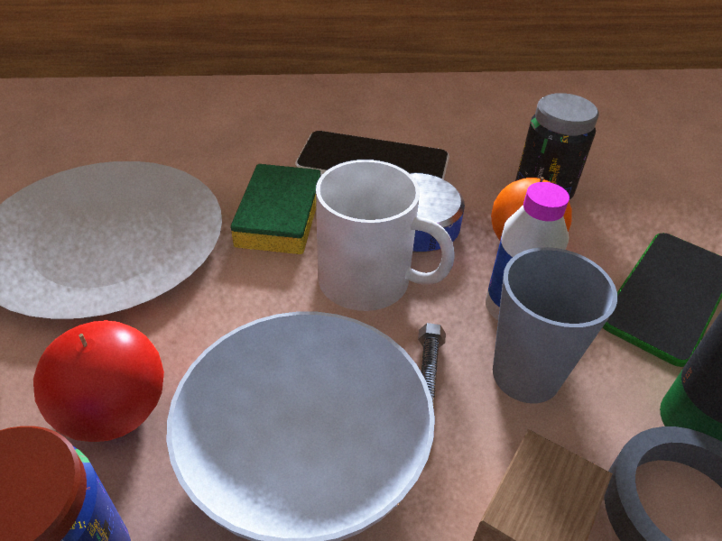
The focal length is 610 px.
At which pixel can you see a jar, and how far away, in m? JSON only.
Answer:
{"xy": [559, 141], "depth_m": 0.570}

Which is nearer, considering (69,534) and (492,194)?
(69,534)

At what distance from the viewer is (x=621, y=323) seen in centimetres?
50.2

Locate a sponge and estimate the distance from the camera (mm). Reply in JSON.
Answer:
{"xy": [276, 209], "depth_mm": 565}

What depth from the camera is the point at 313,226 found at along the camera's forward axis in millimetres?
590

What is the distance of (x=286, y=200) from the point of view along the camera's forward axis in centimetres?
57.5

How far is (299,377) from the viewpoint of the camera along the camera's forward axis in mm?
447

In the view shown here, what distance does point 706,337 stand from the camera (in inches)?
15.71

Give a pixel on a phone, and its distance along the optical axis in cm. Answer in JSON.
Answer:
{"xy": [668, 298], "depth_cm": 52.4}

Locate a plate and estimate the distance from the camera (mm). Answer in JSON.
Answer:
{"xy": [103, 238], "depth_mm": 562}

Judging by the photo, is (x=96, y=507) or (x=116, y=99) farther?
(x=116, y=99)

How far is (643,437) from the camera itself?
1.339ft

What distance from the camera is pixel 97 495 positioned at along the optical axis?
31.0 centimetres

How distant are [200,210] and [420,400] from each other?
0.300 meters

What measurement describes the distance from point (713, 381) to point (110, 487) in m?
0.394

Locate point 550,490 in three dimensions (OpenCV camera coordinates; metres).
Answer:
(0.108, 0.126, 0.347)

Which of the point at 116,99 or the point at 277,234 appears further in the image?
the point at 116,99

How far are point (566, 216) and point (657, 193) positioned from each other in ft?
0.591

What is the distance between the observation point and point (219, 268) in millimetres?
545

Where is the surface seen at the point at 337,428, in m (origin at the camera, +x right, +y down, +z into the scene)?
(-0.017, 0.111, 0.428)

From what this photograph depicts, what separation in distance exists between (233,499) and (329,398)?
10.0 centimetres
